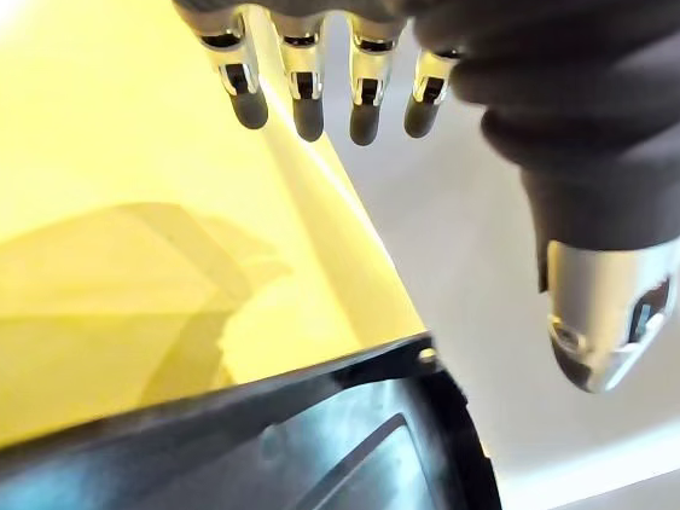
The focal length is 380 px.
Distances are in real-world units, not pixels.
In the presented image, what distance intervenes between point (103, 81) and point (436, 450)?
0.533 feet

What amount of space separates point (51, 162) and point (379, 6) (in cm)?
6.7

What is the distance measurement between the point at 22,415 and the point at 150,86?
0.294ft

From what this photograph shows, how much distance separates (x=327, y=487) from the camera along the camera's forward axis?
0.092m

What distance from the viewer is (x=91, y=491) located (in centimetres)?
4.9

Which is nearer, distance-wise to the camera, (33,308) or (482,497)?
(33,308)

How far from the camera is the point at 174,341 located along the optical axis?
0.266 feet

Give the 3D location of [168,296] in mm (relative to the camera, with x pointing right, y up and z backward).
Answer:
(-38, -9, -84)

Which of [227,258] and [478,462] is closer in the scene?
[227,258]

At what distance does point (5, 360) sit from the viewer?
0.225ft

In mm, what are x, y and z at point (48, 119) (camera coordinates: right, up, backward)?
(-58, 27, -76)

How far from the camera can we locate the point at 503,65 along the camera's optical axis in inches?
1.81

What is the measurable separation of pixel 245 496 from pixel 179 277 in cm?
4.8

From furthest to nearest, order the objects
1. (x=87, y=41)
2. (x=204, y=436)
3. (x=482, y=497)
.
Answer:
(x=482, y=497) > (x=87, y=41) > (x=204, y=436)

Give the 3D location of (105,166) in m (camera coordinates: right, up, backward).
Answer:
(-0.050, 0.019, -0.082)

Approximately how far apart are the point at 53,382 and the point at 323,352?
0.102 metres

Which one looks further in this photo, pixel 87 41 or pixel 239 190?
pixel 239 190

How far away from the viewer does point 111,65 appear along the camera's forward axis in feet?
0.326

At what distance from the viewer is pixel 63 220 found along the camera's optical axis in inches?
2.85

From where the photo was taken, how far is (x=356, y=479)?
0.102 m

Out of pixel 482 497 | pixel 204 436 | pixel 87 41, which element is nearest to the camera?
pixel 204 436

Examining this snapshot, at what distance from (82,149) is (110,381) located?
0.161 feet

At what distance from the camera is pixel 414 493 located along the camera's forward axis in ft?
0.406
